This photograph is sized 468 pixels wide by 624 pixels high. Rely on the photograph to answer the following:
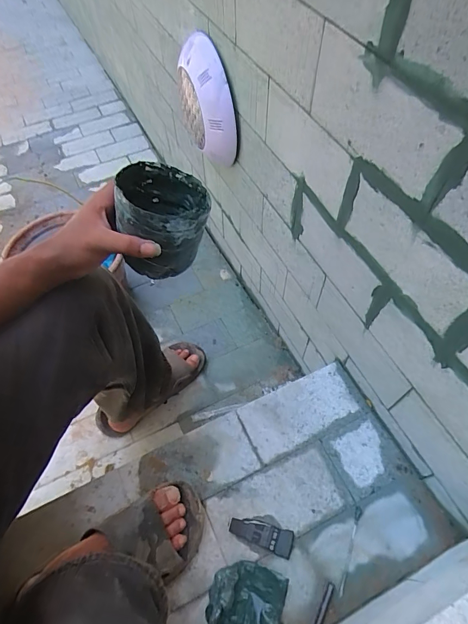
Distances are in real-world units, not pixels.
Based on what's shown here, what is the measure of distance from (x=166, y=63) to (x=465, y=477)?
1013 mm

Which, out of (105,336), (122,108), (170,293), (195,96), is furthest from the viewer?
(122,108)

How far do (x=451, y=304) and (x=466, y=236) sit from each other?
0.078m

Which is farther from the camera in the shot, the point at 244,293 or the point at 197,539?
the point at 244,293

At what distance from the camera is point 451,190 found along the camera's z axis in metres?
0.320

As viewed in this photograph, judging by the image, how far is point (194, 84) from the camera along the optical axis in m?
0.631

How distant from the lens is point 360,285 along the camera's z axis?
0.510 metres

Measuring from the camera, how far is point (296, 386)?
2.113 feet

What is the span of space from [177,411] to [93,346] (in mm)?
425

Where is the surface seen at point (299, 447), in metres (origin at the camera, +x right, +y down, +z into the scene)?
(0.102, 0.213, 0.592)

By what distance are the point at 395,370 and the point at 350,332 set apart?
10.0 centimetres

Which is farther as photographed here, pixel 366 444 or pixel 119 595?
pixel 366 444

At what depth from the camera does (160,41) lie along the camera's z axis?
0.865m

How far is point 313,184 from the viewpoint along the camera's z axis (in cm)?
51.1

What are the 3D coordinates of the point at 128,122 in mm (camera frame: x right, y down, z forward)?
(-418, -750, 1492)

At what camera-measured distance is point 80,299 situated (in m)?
0.440

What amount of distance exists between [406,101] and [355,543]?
1.767 feet

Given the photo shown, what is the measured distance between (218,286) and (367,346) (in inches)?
22.10

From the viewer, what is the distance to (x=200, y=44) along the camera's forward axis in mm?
665

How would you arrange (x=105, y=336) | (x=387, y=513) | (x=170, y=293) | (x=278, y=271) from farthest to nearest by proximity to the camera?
1. (x=170, y=293)
2. (x=278, y=271)
3. (x=387, y=513)
4. (x=105, y=336)

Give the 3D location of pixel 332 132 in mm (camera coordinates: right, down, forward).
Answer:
(113, -206, 433)

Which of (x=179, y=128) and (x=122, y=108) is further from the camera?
(x=122, y=108)

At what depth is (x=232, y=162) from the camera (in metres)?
0.745
